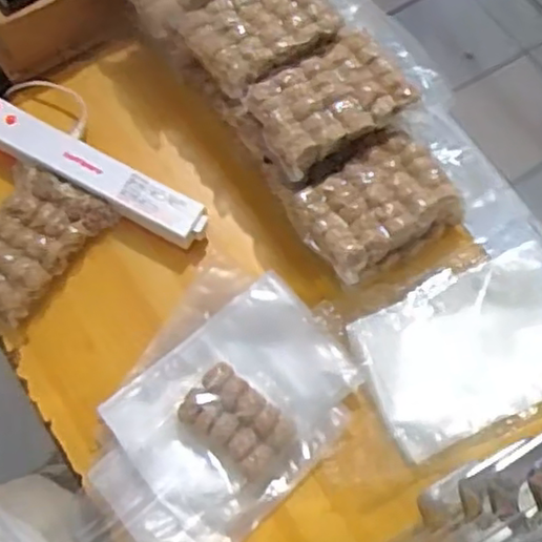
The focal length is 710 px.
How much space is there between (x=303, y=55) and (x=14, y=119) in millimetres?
394

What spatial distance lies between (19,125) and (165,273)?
28.0cm

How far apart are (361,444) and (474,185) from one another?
35.3 cm

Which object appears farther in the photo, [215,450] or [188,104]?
[188,104]

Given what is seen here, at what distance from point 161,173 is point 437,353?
44.5cm

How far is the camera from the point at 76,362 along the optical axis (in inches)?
34.67

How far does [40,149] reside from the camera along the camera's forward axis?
0.922 metres

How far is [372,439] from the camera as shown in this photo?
860mm

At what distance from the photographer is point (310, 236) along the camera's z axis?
847 mm

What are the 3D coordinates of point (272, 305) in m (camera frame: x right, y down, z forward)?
(0.002, 0.042, 0.874)

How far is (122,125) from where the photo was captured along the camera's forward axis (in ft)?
3.313

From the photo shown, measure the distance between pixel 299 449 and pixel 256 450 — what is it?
62mm

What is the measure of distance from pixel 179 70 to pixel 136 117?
0.299 ft

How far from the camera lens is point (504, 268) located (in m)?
0.903

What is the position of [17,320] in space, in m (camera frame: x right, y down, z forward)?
(-0.310, 0.061, 0.855)

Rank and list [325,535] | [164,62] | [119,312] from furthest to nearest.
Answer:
[164,62] → [119,312] → [325,535]

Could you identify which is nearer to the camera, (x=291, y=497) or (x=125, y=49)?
(x=291, y=497)

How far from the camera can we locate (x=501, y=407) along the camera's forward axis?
0.853 m

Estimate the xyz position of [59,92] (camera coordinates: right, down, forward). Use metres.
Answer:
(-0.303, -0.255, 0.998)

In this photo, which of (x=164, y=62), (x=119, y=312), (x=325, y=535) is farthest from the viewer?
(x=164, y=62)

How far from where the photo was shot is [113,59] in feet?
3.398

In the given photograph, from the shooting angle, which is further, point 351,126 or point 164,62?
point 164,62

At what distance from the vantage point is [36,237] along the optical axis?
89.4 cm
